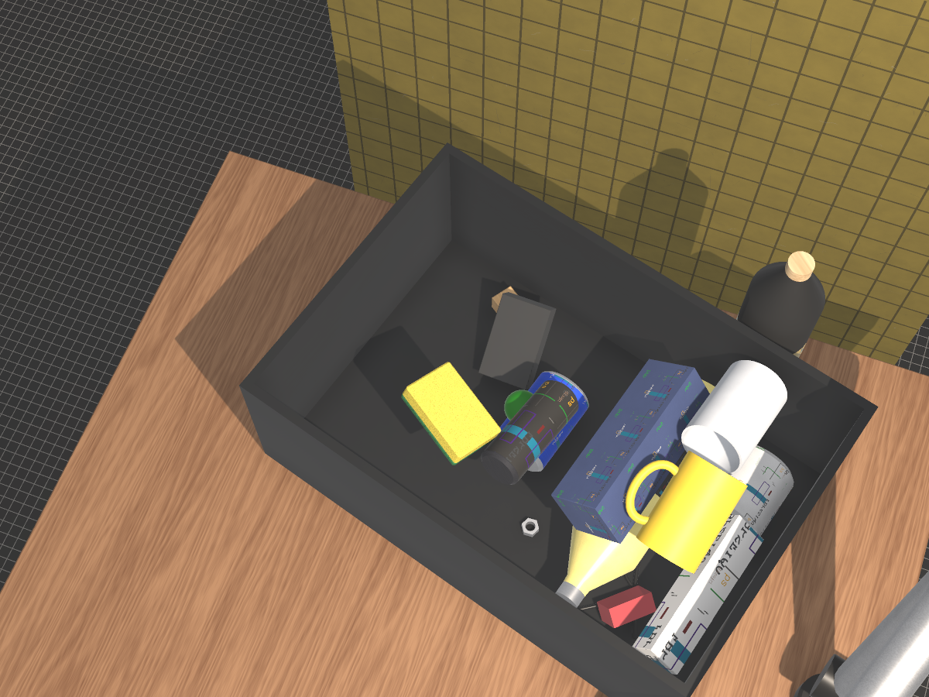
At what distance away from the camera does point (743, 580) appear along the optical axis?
5.639 feet

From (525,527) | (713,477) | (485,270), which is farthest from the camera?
(485,270)

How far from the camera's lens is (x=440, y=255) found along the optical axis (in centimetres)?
190.9

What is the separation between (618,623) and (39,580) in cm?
70.7

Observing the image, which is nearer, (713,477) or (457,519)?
(713,477)

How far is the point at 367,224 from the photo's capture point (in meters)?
1.933

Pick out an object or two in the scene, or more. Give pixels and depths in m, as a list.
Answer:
- box (698, 597): 1.584 m
- mug (735, 415): 1.570 m

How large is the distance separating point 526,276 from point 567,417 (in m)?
0.266

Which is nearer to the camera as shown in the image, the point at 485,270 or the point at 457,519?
the point at 457,519

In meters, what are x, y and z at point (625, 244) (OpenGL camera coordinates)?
(0.291, 0.188, -2.545)

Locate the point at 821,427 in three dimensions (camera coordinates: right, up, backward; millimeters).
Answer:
(426, -95, -1677)

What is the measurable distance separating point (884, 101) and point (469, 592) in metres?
0.896

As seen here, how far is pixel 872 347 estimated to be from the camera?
2550 millimetres

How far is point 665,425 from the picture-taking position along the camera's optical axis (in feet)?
5.260

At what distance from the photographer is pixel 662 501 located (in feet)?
5.095

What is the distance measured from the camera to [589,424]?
1.805 metres

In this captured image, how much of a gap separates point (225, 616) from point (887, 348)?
137.9 centimetres

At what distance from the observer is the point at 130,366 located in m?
1.845
